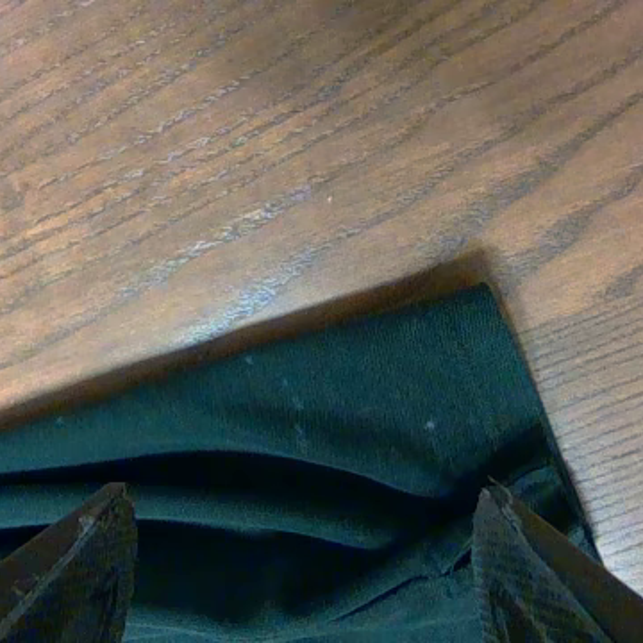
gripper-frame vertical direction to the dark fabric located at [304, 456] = down
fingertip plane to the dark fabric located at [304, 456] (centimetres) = 9.1
